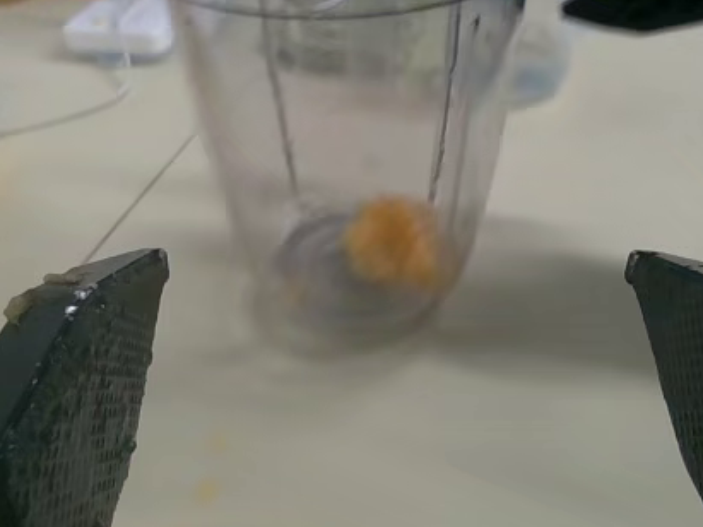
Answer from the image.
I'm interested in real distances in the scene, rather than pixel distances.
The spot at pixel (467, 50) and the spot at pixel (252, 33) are 7 centimetres apart.
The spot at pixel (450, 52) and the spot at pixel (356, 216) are 6 centimetres apart.
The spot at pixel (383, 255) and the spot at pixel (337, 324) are 4 centimetres apart.
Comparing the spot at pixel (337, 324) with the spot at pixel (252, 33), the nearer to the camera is the spot at pixel (252, 33).
